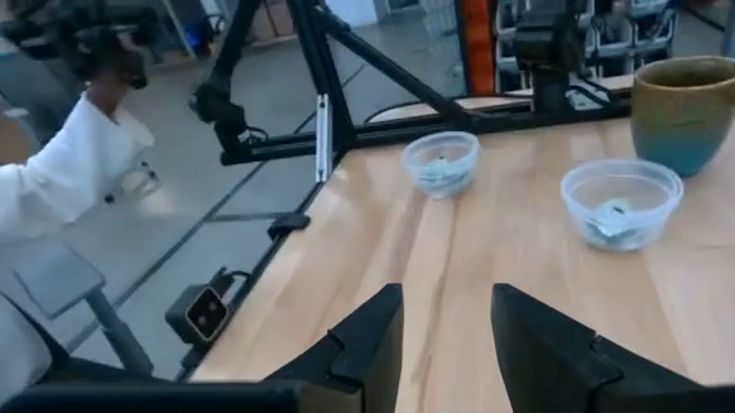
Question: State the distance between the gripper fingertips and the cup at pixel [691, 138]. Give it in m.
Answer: 0.435m

